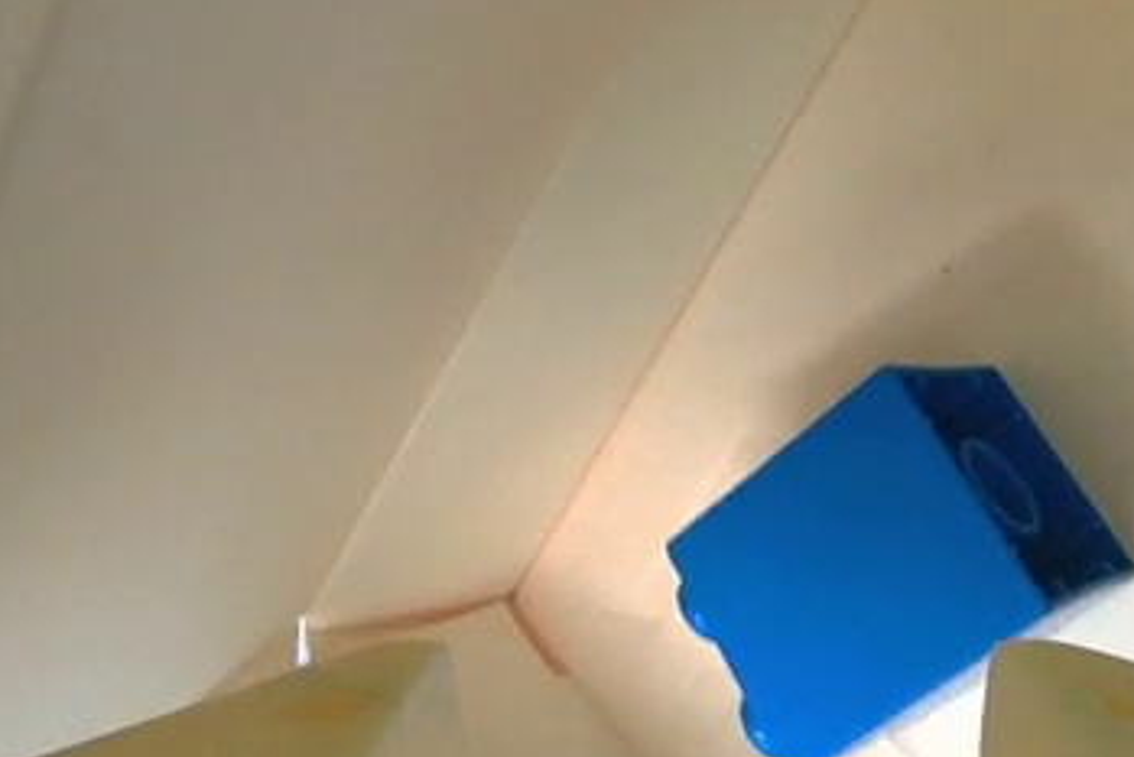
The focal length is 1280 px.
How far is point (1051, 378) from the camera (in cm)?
16.4
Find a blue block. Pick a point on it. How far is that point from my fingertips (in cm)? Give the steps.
Where the fingertips would meet: at (719, 706), depth: about 9.3 cm
Blue block: at (898, 563), depth: about 14.0 cm
Ahead = object depth - fingertip depth = 14.0 - 9.3 = 4.7 cm
Right of the fingertips: about 2.0 cm
Down from the fingertips: about 0.2 cm
Straight-line distance = sqrt(ahead^2 + right^2 + down^2) = sqrt(4.7^2 + 2.0^2 + 0.2^2) = 5.1 cm
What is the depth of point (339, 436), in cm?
15.6
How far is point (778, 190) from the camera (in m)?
0.191
